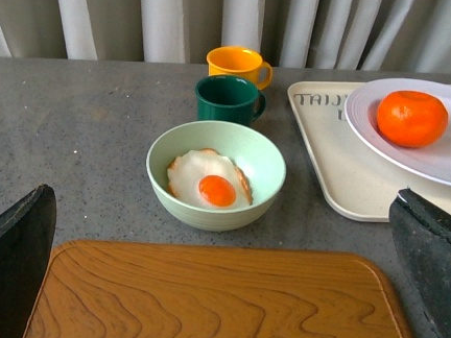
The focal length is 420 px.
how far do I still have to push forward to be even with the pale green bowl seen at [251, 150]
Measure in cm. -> approximately 28.3 cm
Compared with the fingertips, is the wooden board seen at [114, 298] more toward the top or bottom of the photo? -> bottom
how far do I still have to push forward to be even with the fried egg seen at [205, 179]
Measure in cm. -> approximately 24.8 cm
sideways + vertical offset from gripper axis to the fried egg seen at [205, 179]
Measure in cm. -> 1.5 cm to the right / 19.6 cm down
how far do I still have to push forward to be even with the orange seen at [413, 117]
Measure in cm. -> approximately 32.6 cm
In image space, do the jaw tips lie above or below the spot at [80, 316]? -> above
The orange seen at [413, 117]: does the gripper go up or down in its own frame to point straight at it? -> down
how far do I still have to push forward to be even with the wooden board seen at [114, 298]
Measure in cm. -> approximately 12.8 cm
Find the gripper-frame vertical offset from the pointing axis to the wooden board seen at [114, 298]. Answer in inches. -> 8.5 in down
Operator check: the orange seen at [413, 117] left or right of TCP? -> right
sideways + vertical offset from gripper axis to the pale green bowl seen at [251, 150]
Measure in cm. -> 6.4 cm to the right / 18.5 cm down
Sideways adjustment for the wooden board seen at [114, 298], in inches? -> 2.4 in to the left
